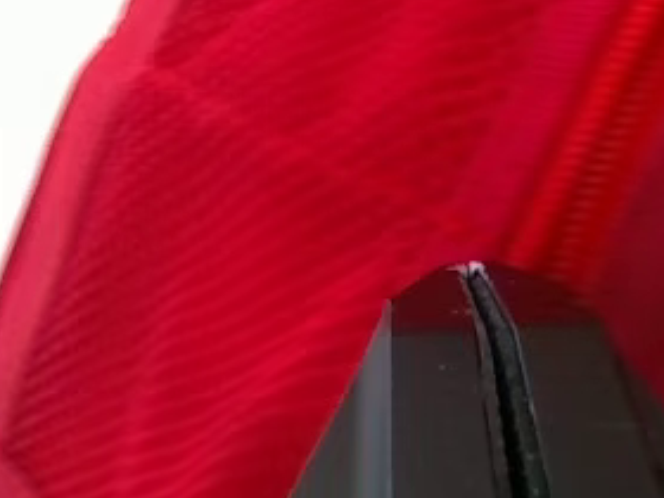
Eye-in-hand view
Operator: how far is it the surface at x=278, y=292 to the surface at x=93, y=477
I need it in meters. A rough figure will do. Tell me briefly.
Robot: About 0.04 meters apart.
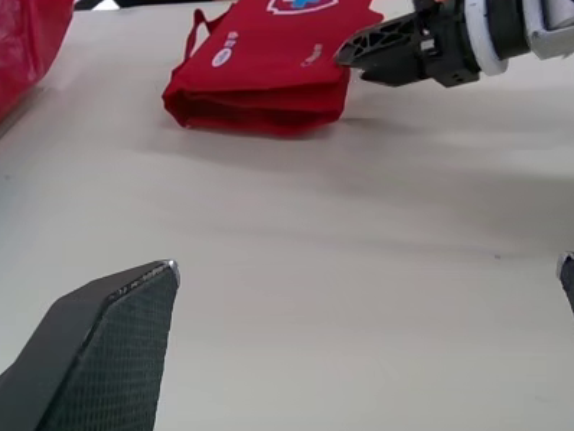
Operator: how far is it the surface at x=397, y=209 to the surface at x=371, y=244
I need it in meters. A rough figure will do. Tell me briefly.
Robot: About 0.04 meters apart.
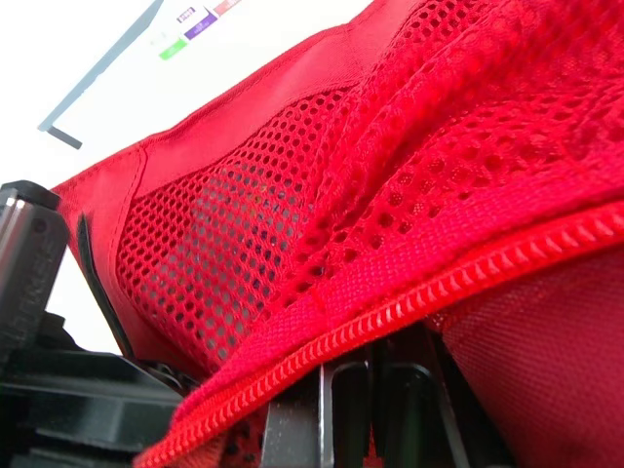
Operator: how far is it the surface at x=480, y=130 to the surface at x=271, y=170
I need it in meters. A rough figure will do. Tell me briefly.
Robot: About 0.07 meters apart.
